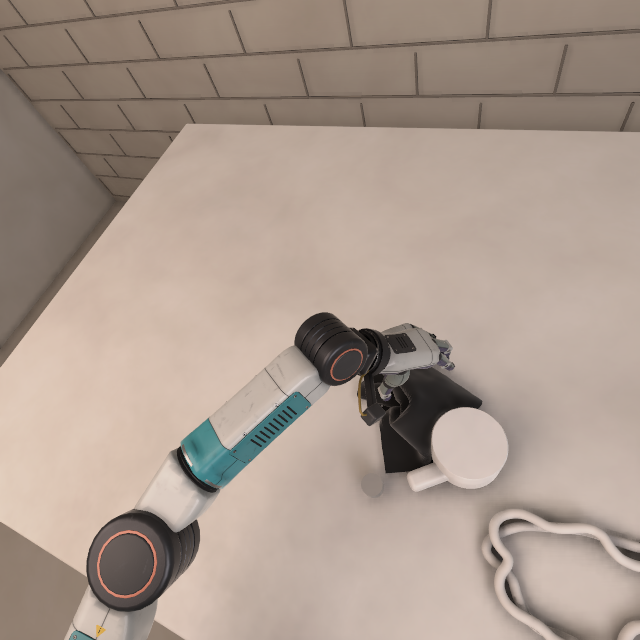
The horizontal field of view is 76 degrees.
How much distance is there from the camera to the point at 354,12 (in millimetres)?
1189

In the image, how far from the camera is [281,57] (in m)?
1.39

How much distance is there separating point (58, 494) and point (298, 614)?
0.56 metres

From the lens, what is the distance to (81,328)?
1.09 m

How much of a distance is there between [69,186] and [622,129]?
104.33 inches

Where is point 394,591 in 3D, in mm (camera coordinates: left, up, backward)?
(-115, -420, -630)

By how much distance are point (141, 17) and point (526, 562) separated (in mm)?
1925

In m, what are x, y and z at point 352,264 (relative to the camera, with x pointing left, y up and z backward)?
(-0.078, 0.133, -0.977)

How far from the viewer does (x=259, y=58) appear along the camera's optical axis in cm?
142.6

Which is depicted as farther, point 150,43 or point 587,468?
point 150,43

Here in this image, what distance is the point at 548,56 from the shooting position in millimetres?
1108

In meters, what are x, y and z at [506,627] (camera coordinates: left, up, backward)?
(-0.264, -0.436, -0.577)

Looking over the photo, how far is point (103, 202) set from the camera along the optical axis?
2.60 meters

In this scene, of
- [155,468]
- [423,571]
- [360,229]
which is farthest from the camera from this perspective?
[360,229]

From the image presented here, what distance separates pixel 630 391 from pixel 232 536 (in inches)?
28.95

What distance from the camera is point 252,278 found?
1.03 m

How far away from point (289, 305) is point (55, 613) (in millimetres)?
1473

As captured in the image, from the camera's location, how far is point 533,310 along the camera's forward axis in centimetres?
80.8

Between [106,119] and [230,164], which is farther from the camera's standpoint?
[106,119]

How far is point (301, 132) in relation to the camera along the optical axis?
130.0 centimetres

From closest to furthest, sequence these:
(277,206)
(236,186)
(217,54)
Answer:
(277,206), (236,186), (217,54)

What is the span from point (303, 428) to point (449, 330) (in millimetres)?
354

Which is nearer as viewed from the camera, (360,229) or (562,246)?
(562,246)
